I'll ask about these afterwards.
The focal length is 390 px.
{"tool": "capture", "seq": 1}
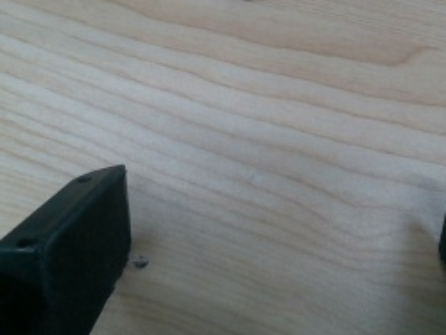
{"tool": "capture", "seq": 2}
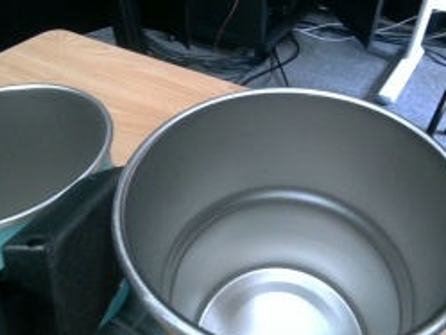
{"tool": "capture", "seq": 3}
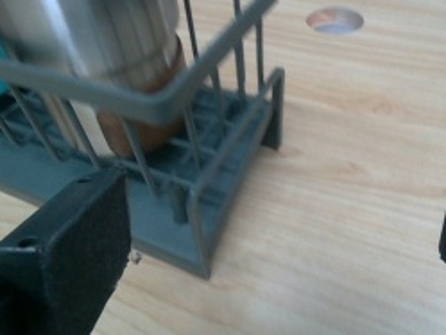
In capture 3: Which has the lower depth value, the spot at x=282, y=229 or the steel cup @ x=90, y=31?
steel cup @ x=90, y=31
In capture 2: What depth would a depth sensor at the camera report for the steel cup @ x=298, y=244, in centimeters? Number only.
12.5
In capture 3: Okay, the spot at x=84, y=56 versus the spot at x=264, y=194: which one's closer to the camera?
spot at x=84, y=56
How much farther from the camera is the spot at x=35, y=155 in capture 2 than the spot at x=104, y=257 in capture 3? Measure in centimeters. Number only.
12.3
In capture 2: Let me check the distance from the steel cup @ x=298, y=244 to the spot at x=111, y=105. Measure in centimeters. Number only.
37.6
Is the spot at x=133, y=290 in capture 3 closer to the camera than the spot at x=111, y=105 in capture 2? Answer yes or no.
yes
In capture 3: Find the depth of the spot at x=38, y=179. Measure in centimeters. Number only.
21.7
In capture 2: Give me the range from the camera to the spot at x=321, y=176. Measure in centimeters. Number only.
11.4
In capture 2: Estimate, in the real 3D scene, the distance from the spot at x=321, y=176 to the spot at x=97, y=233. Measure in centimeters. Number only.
6.6
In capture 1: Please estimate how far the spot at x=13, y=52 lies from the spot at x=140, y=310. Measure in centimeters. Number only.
10.1
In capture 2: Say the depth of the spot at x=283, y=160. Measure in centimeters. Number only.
11.3
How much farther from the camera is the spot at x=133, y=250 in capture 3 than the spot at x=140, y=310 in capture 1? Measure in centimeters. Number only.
10.4
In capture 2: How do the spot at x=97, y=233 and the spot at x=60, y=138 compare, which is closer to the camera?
spot at x=97, y=233
